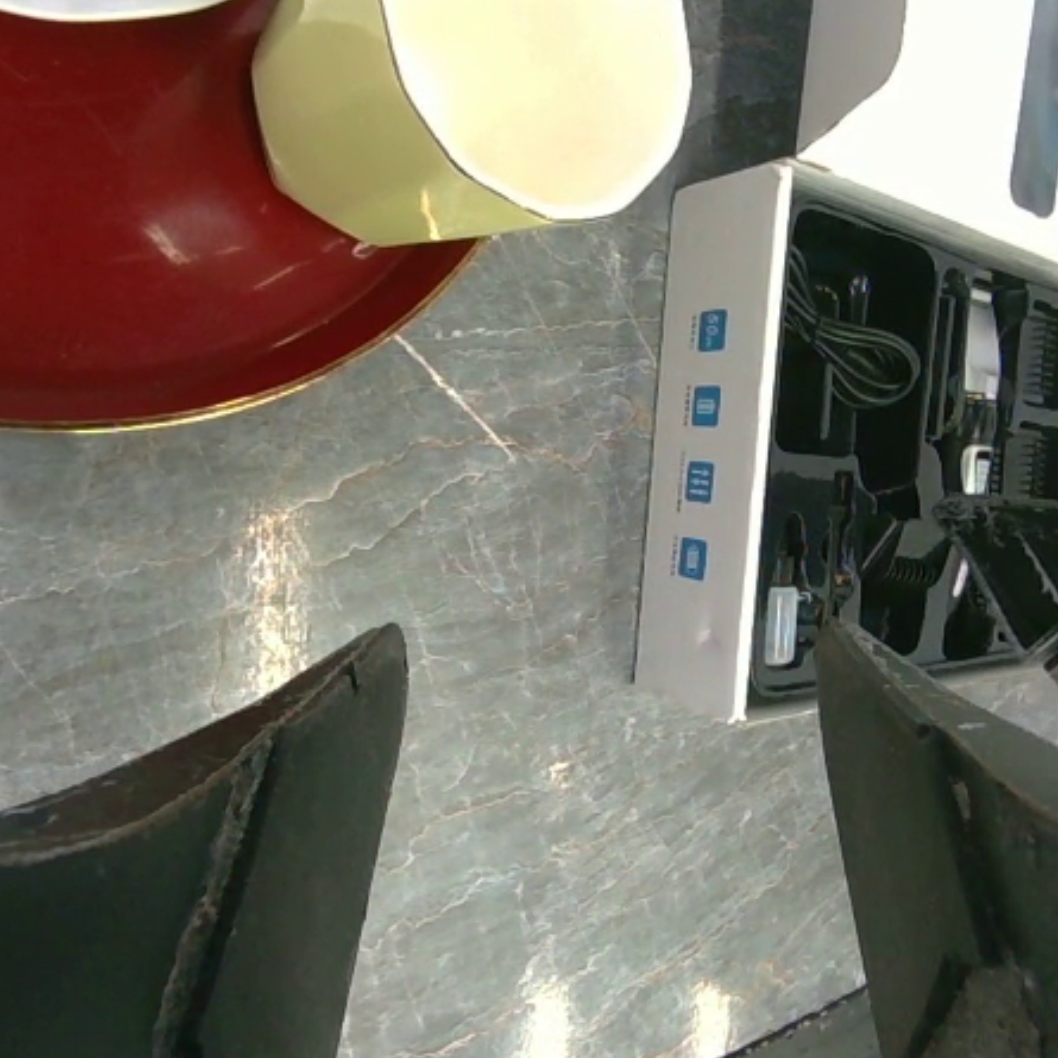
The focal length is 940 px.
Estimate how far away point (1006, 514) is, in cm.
35.8
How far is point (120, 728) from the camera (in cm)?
27.1
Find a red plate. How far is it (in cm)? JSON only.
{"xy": [79, 255], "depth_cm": 24.7}
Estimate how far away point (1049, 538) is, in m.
0.340
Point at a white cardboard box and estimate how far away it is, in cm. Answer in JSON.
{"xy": [956, 55], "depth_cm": 38.3}
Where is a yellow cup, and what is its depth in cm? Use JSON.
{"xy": [450, 91], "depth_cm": 18.8}
